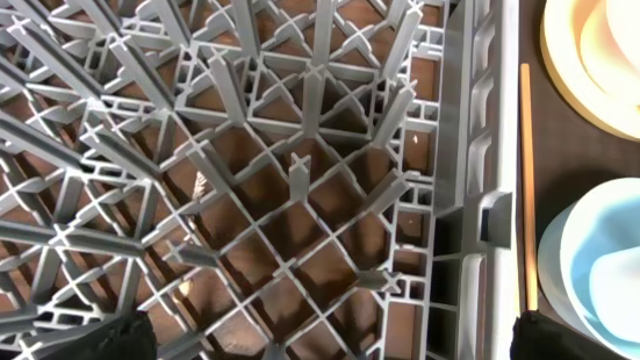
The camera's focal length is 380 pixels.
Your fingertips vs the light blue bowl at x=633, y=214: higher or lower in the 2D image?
Lower.
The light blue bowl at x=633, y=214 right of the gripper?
Yes.
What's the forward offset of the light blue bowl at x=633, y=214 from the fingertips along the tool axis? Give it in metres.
0.167 metres.
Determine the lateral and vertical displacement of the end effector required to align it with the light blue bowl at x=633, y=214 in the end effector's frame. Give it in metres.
Right: 0.219 metres, then down: 0.056 metres.
